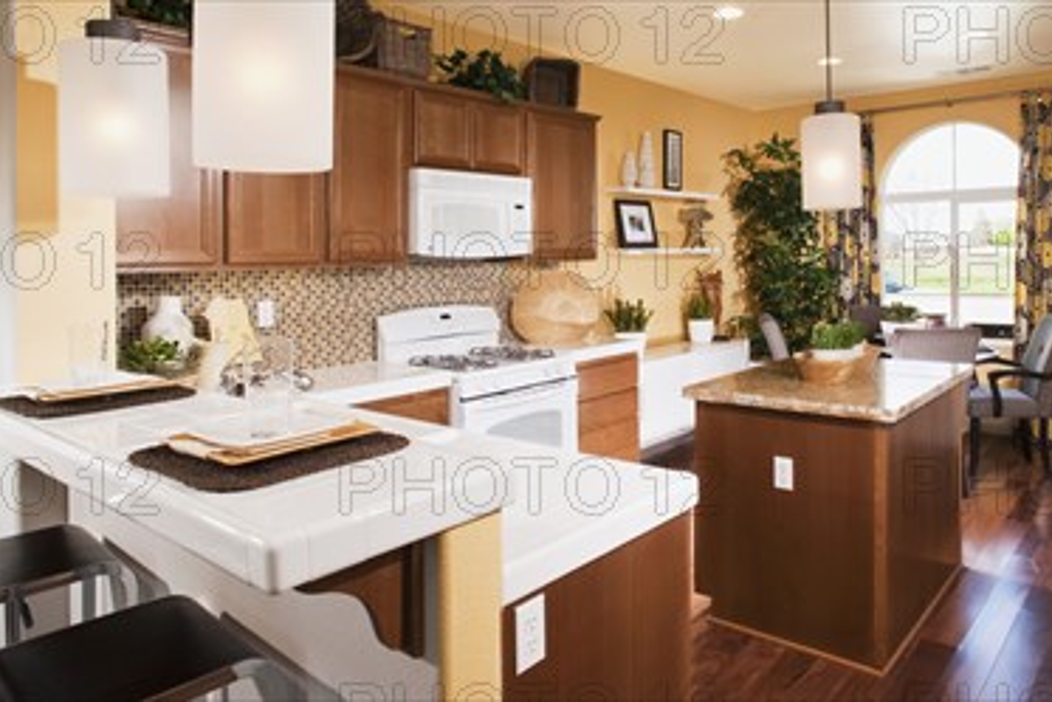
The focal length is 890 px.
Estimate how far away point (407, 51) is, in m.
3.725
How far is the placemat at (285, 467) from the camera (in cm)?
114.6
